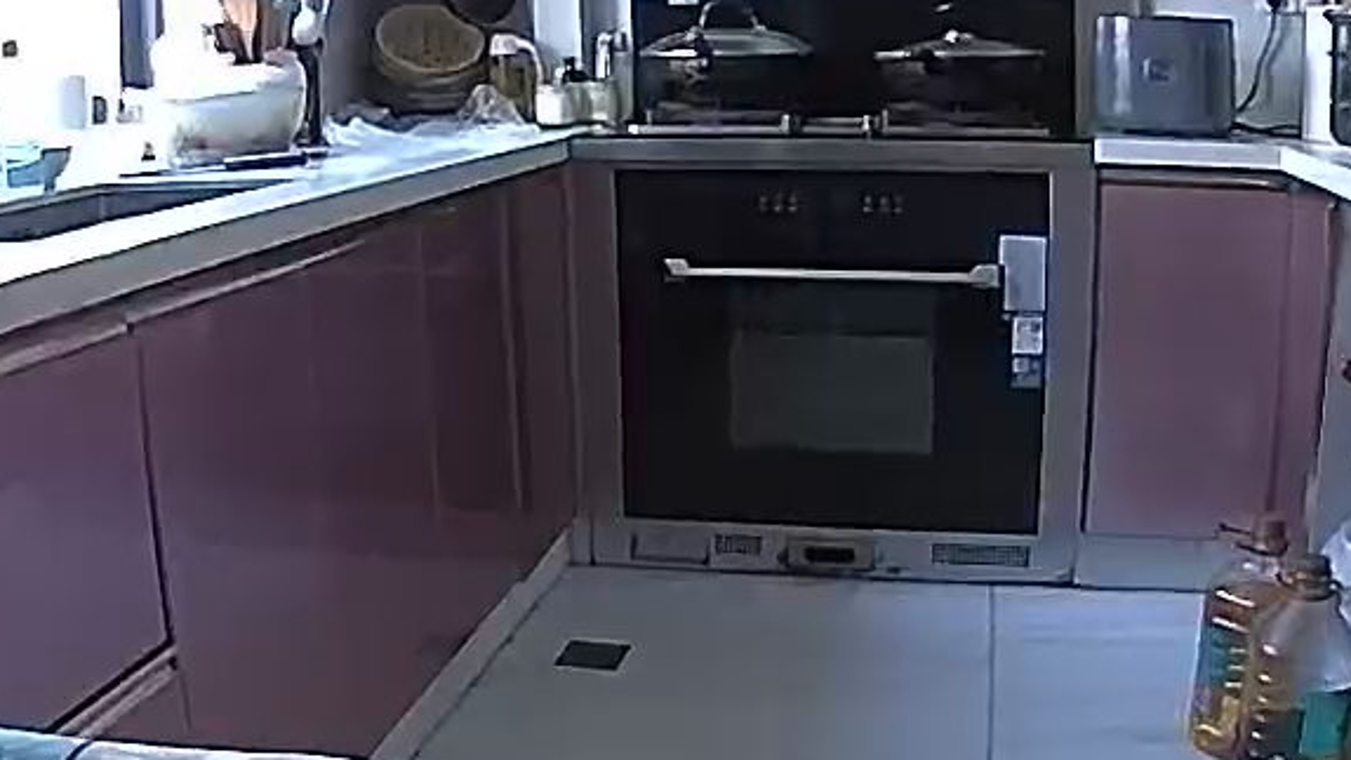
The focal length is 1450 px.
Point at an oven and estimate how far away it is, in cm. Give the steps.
Location: (836, 361)
Edge pixels: (620, 358), (1055, 370)
Apparent span = sqrt((1055 - 620)^2 + (370 - 358)^2) = 435 px
Physical span ≈ 75.6 cm
Distance = focal length * physical span / apparent span = 1450 * 75.6 / 435 = 252.0 cm
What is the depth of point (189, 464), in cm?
133.2
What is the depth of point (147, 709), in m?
1.248
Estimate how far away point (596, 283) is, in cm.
252.9
